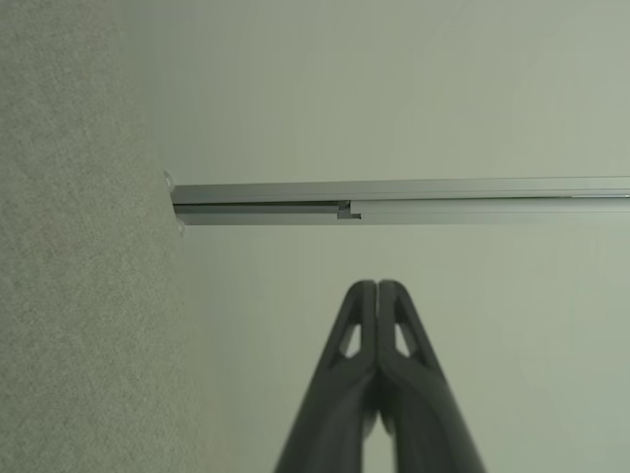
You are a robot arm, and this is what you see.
Input: What's the depth of the surface at x=5, y=92 in this frame? Round it. Spell it out.
Output: Twenty-three centimetres
Input: Answer this for the image: the surface at x=474, y=282 closer to the camera than the surface at x=42, y=14? Write 1 for yes and 0 for no.
Output: 0
Input: What's the z-distance of the surface at x=149, y=305 from the camera? Round it. Spell it out.
Output: Thirty-four centimetres
Input: I'd like the distance from the camera to the surface at x=529, y=161. Round it. Spell it out.
Output: Sixty-one centimetres
Input: What is the depth value of the surface at x=353, y=137? Round it. Spell it out.
Output: Sixty-four centimetres
Input: Distance of the surface at x=529, y=161 relative to the surface at x=5, y=92? Round it. Spell it out.
Output: Fifty-eight centimetres
